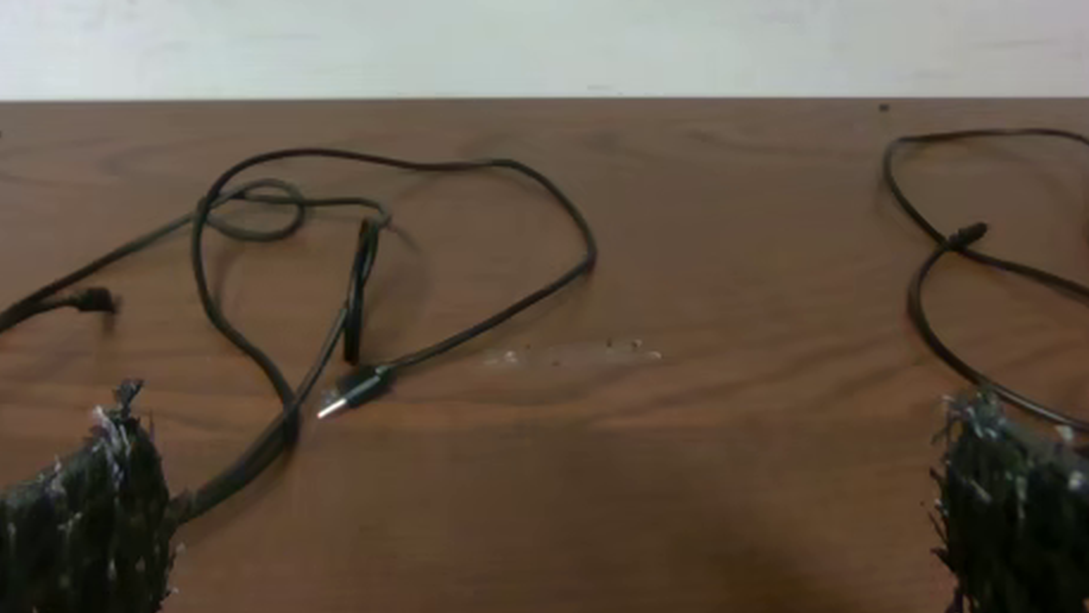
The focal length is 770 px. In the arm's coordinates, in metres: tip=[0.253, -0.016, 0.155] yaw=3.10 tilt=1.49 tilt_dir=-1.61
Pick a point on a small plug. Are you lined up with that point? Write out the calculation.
Small plug: at (362, 388)
Where the gripper would land if lowered straight down: below the picture
Gap right in the picture: about -0.078 m
Gap up in the picture: about 0.189 m
Picture right, in the arm's axes = (cos(yaw), sin(yaw)) = (cos(3.10), sin(3.10)) = (-0.999, 0.042)
Picture up, in the arm's axes = (-sin(yaw), cos(yaw)) = (-0.042, -0.999)
Move = gap right * picture right + gap up * picture up = -0.078 * (-0.999, 0.042) + 0.189 * (-0.042, -0.999) = (0.070, -0.192) m
New position = tip + move = (0.253, -0.016) + (0.070, -0.192) = (0.323, -0.208) m
Length of the move = sqrt(0.070^2 + (-0.192)^2) = 0.204 m
Lined up (within 0.02 m)? 0.204 >= 0.02, so no
